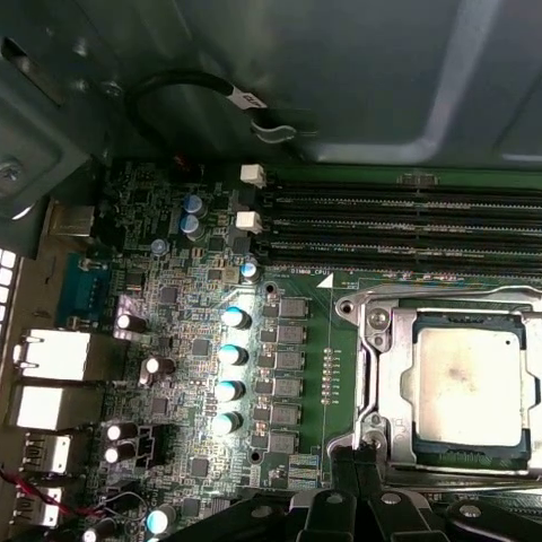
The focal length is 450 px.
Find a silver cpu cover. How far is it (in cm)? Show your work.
Position in the image: (468, 372)
Opposite edges: (468, 489), (470, 290)
Span in the image = √((470 - 468)² + (489 - 290)²) = 199 px
True span ≈ 7.5 cm
Depth = focal length · true span / span in the image = 450 · 7.5 / 199 = 17.0 cm
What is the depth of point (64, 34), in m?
0.128
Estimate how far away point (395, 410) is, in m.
0.166
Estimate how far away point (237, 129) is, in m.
0.177
